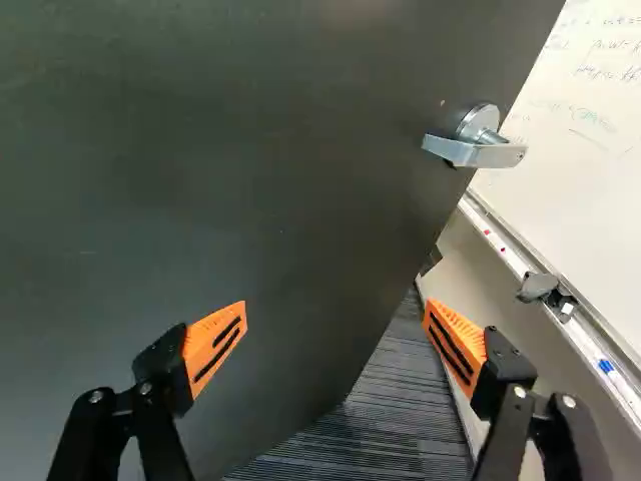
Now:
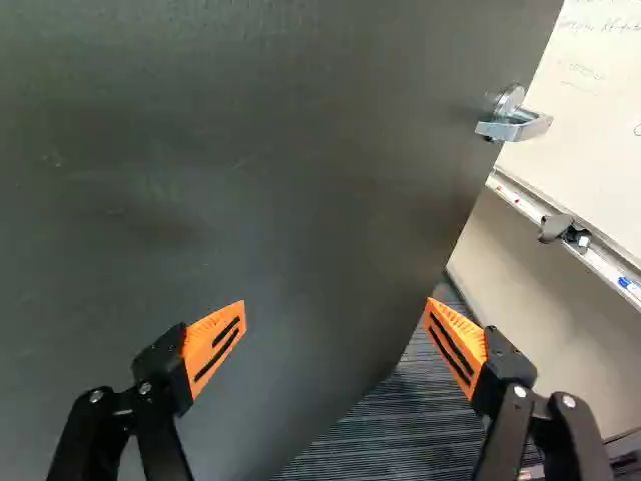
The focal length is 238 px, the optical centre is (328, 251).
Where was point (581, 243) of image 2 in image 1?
[564, 310]
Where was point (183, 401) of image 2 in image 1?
on the gripper
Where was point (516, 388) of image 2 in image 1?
on the gripper
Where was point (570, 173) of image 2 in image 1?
[564, 230]
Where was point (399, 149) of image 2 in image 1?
[317, 143]
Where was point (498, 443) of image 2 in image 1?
on the gripper
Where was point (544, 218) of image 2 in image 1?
[527, 274]
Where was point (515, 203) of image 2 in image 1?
[501, 252]
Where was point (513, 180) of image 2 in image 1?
[502, 226]
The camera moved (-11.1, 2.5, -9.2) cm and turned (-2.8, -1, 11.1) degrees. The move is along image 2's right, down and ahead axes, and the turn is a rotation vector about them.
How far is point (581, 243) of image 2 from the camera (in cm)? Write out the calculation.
Same point in image 1: (564, 310)
Lens distortion: small
Corrected for the turn = (564, 310) rotated by (2.8, 1, -11.1) degrees = (577, 252)
Shift in y = 252 - 243 = 9 px, too small to triangulate
Depth ≈ 66.7 cm
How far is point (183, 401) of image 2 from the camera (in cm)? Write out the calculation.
Same point in image 1: it moves with the camera, so can't triangulate
Depth ≈ 11.6 cm
